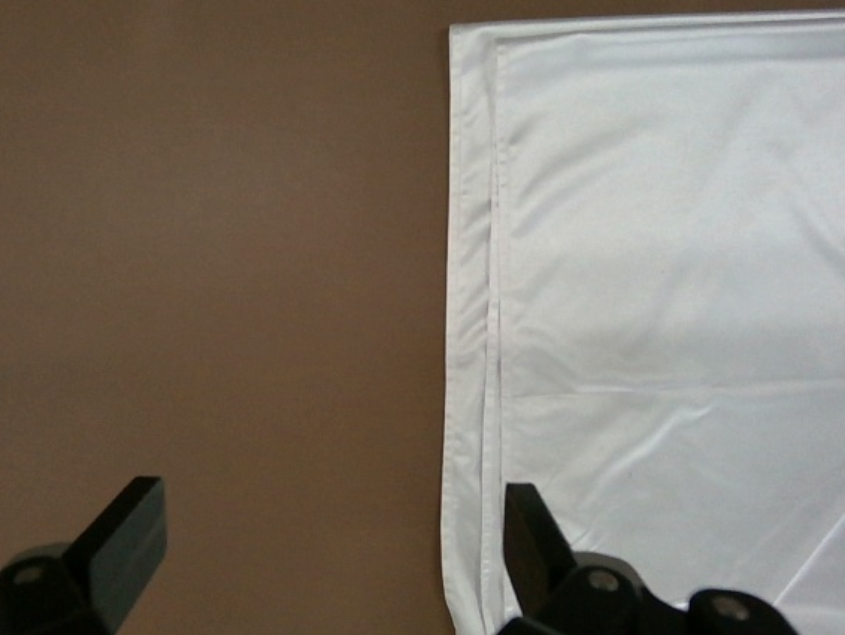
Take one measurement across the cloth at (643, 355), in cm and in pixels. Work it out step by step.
True size ≈ 56.6 cm
Endpoints: (643, 18), (643, 574)
Size in the image = 574 − 18 = 556 px
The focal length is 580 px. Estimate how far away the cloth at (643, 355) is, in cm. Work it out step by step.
Depth = focal length × true size ÷ size in the image = 580 × 56.6 ÷ 556 = 59.0 cm
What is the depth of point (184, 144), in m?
0.593
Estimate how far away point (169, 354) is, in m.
0.619
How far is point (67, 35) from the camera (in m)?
0.587
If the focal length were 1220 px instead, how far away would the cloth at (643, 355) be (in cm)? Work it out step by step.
Depth = focal length × true size ÷ size in the image = 1220 × 56.6 ÷ 556 = 124.2 cm
